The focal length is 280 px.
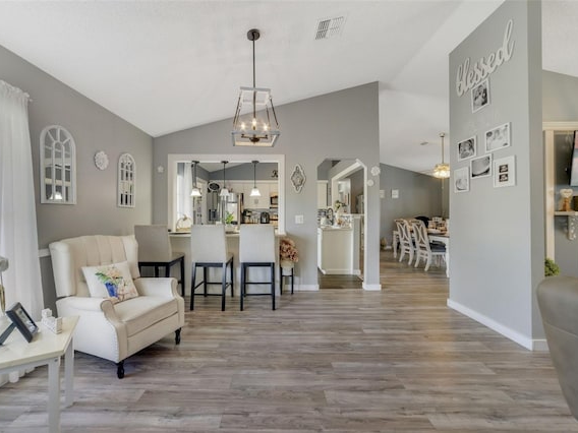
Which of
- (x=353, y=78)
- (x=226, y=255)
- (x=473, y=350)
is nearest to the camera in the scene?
(x=473, y=350)

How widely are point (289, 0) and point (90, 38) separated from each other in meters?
1.63

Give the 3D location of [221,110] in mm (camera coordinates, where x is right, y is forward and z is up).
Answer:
(-1017, 4141, 1588)

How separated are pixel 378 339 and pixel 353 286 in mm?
2033

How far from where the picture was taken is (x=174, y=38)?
2403mm

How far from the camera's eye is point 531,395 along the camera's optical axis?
1.92m

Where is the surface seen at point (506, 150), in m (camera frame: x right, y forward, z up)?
(2.11, 2.78, 0.64)

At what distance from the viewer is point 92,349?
6.94ft

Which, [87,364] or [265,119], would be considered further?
[265,119]

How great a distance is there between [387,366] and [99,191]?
348 centimetres

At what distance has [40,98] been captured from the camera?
235cm

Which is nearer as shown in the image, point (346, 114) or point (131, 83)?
point (131, 83)

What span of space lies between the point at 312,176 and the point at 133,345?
333 cm

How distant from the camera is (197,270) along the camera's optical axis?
4233 mm

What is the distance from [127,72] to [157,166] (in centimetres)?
201

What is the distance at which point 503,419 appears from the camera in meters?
1.70

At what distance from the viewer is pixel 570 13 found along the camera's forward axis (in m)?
2.77

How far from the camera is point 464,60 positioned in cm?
343

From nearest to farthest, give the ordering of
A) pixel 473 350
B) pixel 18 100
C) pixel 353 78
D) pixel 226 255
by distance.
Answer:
pixel 18 100 < pixel 473 350 < pixel 226 255 < pixel 353 78

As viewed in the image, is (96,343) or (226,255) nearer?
(96,343)

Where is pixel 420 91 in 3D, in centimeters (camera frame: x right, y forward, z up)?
(224, 482, 213)

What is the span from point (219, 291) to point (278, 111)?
118 inches

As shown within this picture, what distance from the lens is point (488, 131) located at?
3.00m
